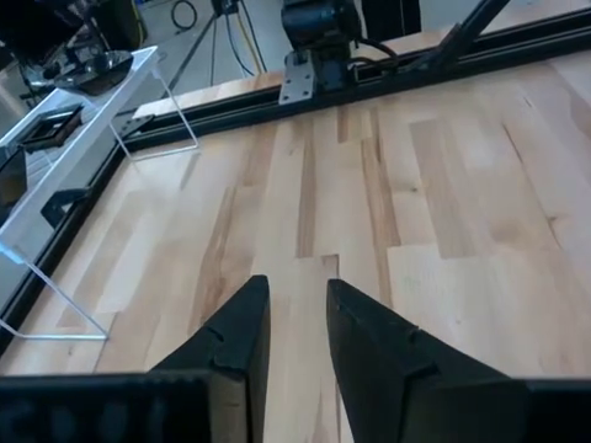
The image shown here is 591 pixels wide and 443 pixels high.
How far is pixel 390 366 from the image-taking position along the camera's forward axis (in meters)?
0.066

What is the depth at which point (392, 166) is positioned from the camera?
45.2 cm

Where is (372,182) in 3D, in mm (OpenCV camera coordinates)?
(82, -42, 442)

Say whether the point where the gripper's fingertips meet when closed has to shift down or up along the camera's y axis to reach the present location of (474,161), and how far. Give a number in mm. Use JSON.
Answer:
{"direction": "up", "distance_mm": 81}

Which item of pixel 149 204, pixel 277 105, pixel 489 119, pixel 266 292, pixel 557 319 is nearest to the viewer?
pixel 266 292

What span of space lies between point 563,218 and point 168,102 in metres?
0.650

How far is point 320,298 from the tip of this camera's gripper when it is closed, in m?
0.246

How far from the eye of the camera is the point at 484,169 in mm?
413

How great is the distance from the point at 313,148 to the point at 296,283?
21.3 cm

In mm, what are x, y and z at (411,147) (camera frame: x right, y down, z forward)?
(132, -85, 467)

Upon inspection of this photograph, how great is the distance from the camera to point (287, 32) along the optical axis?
0.522 metres

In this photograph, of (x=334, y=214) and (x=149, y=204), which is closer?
(x=334, y=214)

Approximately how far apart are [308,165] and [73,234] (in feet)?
1.083

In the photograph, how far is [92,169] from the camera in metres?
0.612

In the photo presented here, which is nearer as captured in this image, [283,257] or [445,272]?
[445,272]

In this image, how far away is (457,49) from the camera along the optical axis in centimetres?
52.8

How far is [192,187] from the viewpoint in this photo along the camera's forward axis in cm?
53.0

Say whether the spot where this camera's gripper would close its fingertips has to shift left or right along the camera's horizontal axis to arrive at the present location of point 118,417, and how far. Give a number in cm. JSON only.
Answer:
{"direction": "left", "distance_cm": 1.8}

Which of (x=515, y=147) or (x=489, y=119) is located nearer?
(x=515, y=147)

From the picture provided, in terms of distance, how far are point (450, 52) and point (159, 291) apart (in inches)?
18.31

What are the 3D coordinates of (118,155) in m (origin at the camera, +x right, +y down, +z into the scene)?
(-0.292, -0.109, 0.637)

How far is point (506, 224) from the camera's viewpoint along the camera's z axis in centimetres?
35.8

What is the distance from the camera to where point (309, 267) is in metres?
0.379

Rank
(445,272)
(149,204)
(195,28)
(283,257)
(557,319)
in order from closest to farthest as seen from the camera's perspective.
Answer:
1. (557,319)
2. (445,272)
3. (283,257)
4. (149,204)
5. (195,28)

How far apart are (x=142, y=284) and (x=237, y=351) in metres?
0.392

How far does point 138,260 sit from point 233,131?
25.7cm

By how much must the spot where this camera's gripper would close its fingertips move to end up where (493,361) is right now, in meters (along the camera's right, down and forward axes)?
(0.132, 0.075, 0.169)
